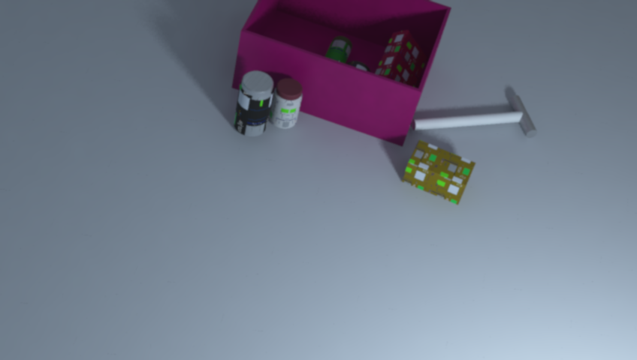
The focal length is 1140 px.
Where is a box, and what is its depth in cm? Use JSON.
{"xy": [438, 172], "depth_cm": 238.2}
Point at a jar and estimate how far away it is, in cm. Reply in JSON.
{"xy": [253, 103], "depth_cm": 236.2}
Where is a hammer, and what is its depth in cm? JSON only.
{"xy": [482, 119], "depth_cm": 257.1}
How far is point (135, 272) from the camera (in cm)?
216.4
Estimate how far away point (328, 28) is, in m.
2.71
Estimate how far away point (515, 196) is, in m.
2.46
